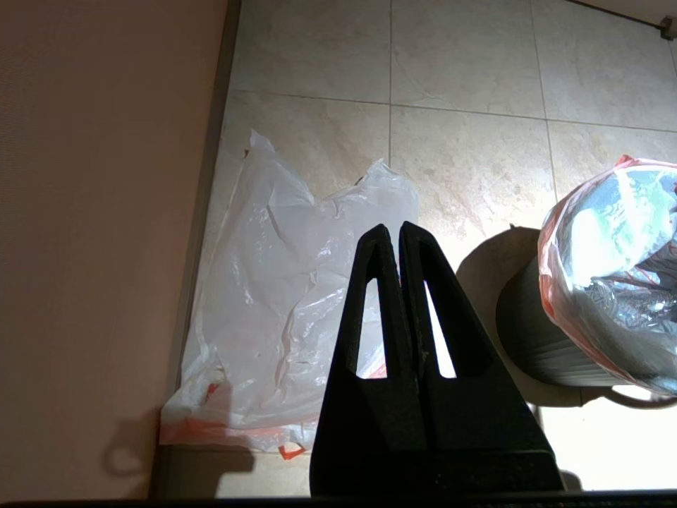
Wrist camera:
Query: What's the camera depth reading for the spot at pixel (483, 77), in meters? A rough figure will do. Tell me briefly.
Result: Roughly 0.91 m from the viewpoint.
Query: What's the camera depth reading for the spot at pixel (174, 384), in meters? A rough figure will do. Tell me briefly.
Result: About 0.57 m from the camera.
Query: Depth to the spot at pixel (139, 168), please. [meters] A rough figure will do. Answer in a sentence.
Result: The depth is 0.44 m.
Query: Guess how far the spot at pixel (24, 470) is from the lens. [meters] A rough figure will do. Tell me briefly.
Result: Looks like 0.29 m.
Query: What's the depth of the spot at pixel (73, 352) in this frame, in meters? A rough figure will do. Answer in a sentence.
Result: The depth is 0.34 m.
